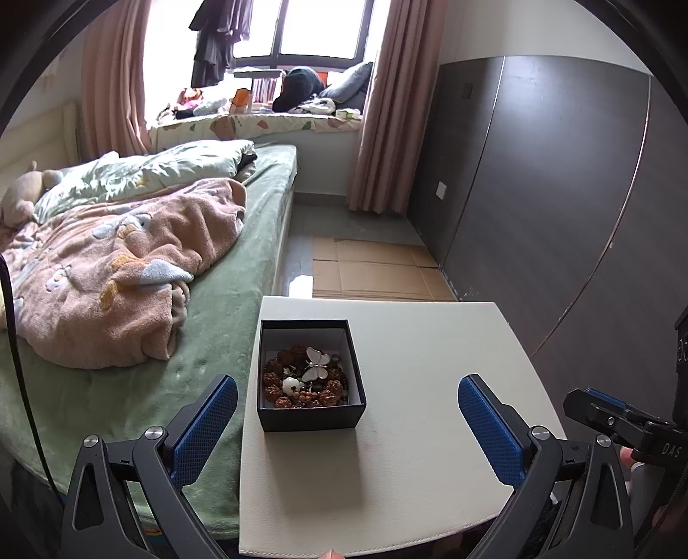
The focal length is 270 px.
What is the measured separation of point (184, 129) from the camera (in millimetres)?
1258

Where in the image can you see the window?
(318, 30)

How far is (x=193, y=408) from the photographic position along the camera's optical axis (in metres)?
0.08

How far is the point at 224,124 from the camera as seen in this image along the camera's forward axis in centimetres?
130.6

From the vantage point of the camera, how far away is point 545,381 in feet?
2.08

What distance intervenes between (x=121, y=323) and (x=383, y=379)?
35.5 cm

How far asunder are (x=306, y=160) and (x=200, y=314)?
1.53 meters

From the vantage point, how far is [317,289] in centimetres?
114.1

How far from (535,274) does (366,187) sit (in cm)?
119.9

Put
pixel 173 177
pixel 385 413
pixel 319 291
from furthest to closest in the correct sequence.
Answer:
pixel 319 291, pixel 173 177, pixel 385 413

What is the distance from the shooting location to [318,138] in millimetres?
1477

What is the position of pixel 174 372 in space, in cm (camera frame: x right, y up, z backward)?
(-22.0, -9.4, -28.0)

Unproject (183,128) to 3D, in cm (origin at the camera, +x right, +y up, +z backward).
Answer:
(-109.1, 114.9, -125.5)

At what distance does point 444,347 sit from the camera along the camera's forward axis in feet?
1.26

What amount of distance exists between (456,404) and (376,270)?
1032 millimetres

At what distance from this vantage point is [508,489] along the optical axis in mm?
212

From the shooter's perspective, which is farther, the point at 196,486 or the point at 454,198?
the point at 454,198

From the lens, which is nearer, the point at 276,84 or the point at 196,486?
the point at 196,486
